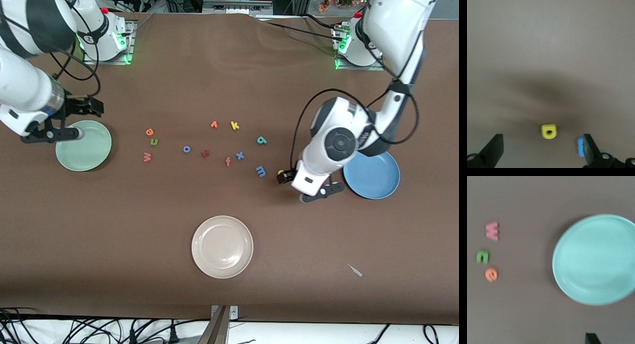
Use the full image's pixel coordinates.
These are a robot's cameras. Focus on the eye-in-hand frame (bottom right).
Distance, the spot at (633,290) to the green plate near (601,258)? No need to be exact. Approx. 12 centimetres
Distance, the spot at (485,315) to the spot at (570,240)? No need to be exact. Approx. 27 centimetres
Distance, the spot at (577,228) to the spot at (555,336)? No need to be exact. Approx. 28 centimetres
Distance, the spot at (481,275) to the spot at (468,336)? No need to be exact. Approx. 18 centimetres
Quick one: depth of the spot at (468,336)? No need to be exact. Approx. 52 centimetres
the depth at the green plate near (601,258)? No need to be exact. Approx. 45 centimetres
